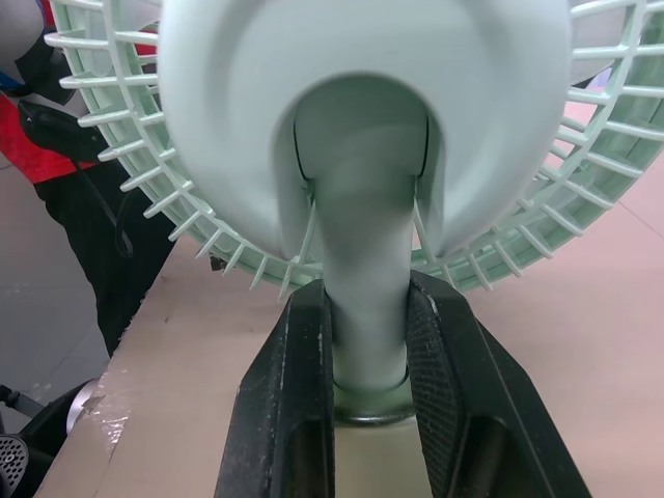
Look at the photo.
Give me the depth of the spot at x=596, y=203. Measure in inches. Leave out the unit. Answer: 3.5
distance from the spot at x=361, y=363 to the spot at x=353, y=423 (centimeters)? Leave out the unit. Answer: 1.7
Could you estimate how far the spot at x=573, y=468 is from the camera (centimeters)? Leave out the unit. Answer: 5.6
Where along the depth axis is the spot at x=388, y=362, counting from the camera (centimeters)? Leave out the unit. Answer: 9.1
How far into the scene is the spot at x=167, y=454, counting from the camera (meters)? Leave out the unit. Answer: 0.192
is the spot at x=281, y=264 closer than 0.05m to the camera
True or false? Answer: False
